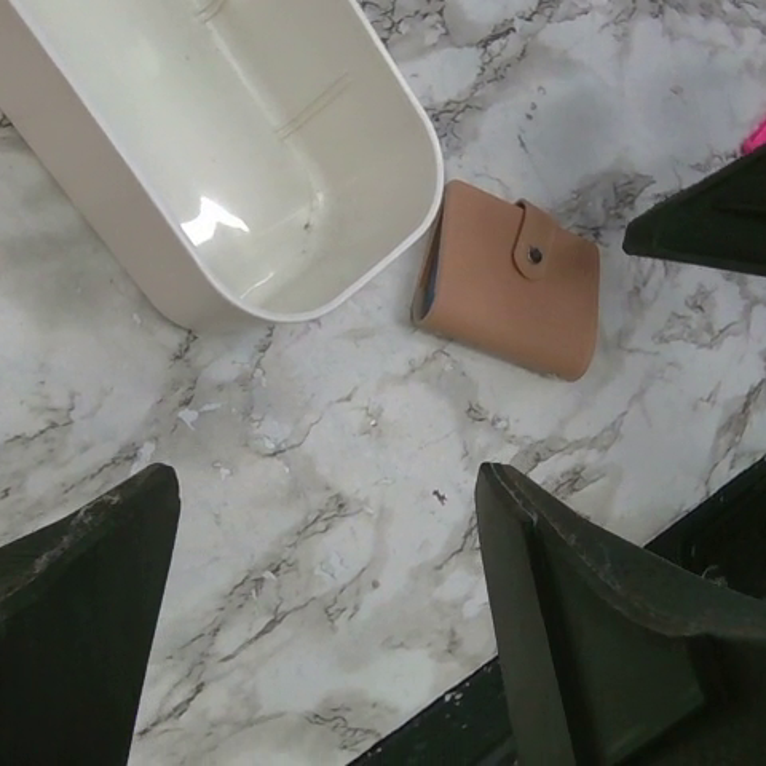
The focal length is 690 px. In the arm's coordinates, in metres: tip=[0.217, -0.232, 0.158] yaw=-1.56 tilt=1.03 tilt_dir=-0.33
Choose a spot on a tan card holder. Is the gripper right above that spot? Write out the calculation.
Tan card holder: at (505, 296)
Going straight down, the gripper lands at: (161, 461)
Error right in the image ≈ 0.158 m
Error up in the image ≈ 0.078 m
Image right, in the arm's axes = (cos(yaw), sin(yaw)) = (cos(-1.56), sin(-1.56)) = (0.011, -1.000)
Image up, in the arm's axes = (-sin(yaw), cos(yaw)) = (1.000, 0.011)
Move = error right · image right + error up · image up = 0.158 · (0.011, -1.000) + 0.078 · (1.000, 0.011) = (0.080, -0.157) m
New position = tip + move = (0.217, -0.232) + (0.080, -0.157) = (0.297, -0.389) m
Distance to move = √(0.080² + (-0.157)²) = 0.176 m
Lined up (within 0.02 m)? 0.176 ≥ 0.02, so no
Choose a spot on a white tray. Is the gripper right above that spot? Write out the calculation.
White tray: at (219, 118)
Going straight down, the gripper lands at: (161, 461)
Error right in the image ≈ 0.019 m
Error up in the image ≈ 0.141 m
Image right, in the arm's axes = (cos(yaw), sin(yaw)) = (cos(-1.56), sin(-1.56)) = (0.011, -1.000)
Image up, in the arm's axes = (-sin(yaw), cos(yaw)) = (1.000, 0.011)
Move = error right · image right + error up · image up = 0.019 · (0.011, -1.000) + 0.141 · (1.000, 0.011) = (0.141, -0.017) m
New position = tip + move = (0.217, -0.232) + (0.141, -0.017) = (0.358, -0.249) m
Distance to move = √(0.141² + (-0.017)²) = 0.142 m
Lined up (within 0.02 m)? 0.142 ≥ 0.02, so no
